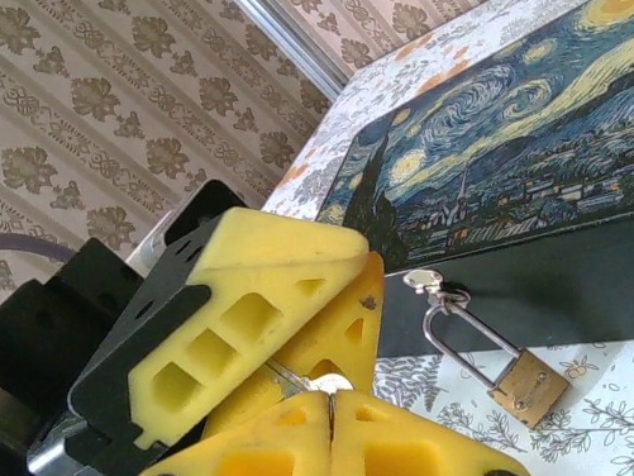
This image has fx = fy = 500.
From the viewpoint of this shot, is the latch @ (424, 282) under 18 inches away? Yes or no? Yes.
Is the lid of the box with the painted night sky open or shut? Shut
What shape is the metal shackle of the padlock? U-shaped
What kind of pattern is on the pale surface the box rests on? Plants and flowers
